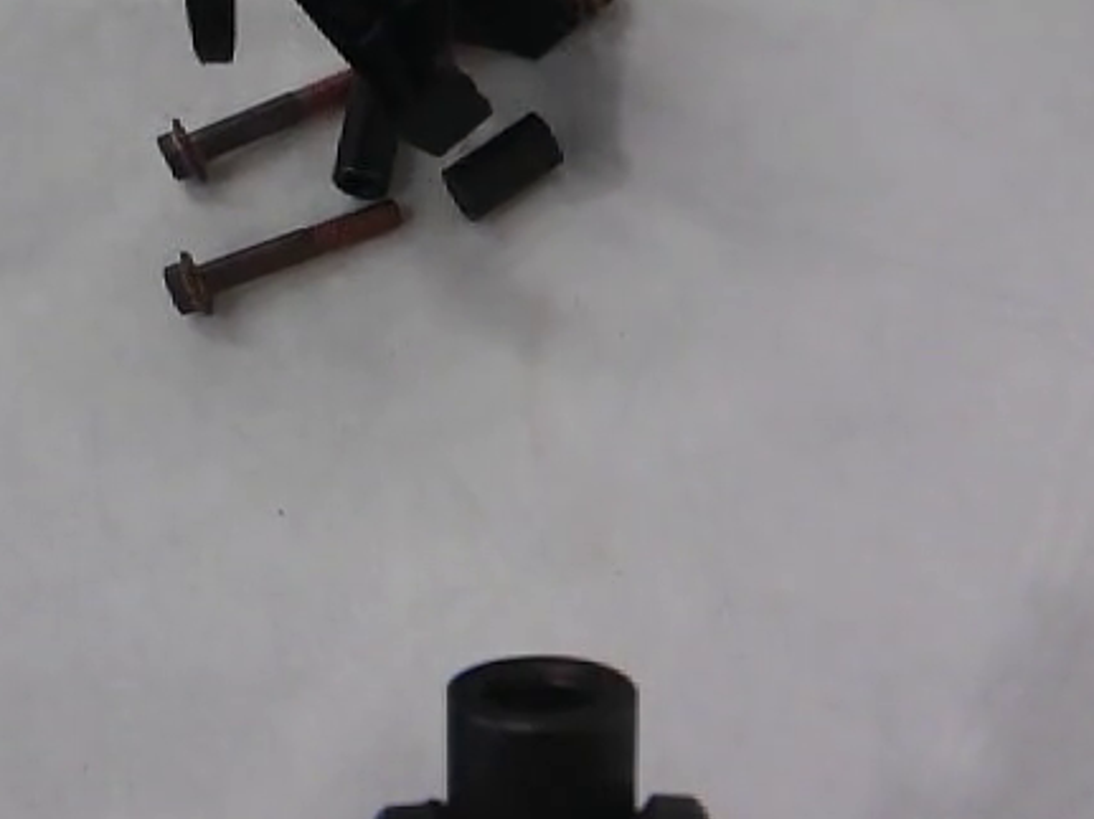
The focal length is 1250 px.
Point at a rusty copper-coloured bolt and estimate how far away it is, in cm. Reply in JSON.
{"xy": [196, 285], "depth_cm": 38.4}
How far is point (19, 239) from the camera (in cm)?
40.9
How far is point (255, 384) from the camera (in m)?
0.386
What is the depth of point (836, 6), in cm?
39.9
